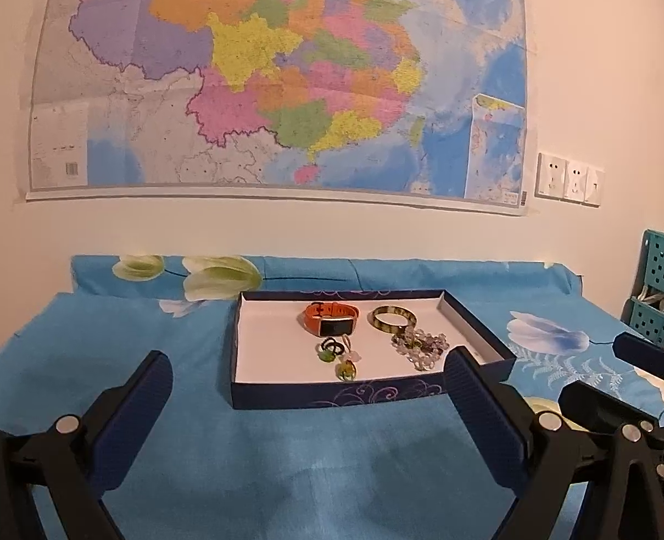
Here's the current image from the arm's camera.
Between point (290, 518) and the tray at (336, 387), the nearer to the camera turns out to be point (290, 518).
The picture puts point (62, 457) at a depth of 48 mm.
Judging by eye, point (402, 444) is 251 mm from the camera.
